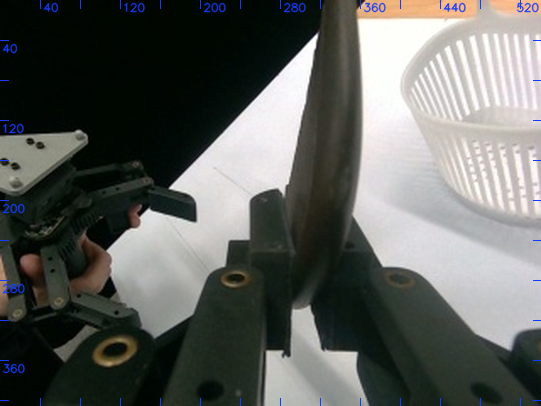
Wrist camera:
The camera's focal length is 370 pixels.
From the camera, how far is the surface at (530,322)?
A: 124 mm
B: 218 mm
B
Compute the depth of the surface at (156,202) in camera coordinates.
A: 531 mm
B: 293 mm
B
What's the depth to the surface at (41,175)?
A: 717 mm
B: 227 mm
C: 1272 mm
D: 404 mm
B
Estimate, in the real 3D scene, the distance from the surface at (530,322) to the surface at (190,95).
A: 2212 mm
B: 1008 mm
B
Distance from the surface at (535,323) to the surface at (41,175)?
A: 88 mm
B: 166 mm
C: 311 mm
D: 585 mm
C
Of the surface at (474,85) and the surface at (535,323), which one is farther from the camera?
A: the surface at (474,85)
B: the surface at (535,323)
A
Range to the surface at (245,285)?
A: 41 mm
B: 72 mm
B
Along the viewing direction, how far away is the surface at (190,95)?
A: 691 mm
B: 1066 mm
B
